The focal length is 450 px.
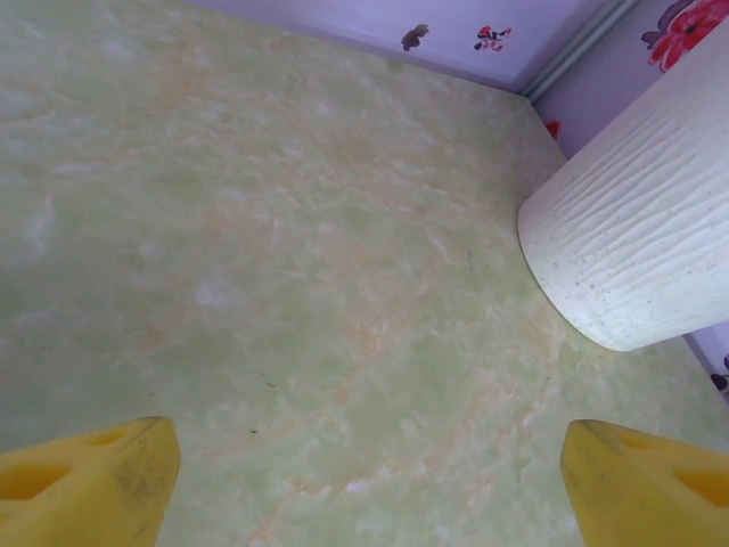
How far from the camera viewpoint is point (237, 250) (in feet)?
1.03

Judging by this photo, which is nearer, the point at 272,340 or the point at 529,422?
the point at 272,340

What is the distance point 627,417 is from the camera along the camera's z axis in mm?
454

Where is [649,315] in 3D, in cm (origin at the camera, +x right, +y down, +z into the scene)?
(28.2, 4.1, 43.8)

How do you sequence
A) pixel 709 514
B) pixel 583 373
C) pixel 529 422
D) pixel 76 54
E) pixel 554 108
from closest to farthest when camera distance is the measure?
pixel 709 514
pixel 76 54
pixel 529 422
pixel 583 373
pixel 554 108

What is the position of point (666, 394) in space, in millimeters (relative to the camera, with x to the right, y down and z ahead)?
(353, 142, 518)

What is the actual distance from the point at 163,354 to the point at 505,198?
43.6 centimetres

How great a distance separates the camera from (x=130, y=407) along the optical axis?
0.23 metres

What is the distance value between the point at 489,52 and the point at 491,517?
640 mm

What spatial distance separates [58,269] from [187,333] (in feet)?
0.25

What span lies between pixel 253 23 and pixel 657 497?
0.52 metres

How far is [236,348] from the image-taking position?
0.907 ft

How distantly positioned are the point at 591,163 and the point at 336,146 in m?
0.25

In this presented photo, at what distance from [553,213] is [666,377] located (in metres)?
0.26

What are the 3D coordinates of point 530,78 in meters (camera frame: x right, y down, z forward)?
(0.291, -0.342, 0.780)

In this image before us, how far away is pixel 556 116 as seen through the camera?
31.34 inches

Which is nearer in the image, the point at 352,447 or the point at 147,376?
the point at 147,376

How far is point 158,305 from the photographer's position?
10.41 inches

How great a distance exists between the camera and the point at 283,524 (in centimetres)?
24.0

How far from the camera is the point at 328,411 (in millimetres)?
287

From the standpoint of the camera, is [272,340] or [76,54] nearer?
[272,340]

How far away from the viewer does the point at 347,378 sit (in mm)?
307

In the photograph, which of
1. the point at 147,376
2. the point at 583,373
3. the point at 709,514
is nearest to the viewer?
the point at 709,514
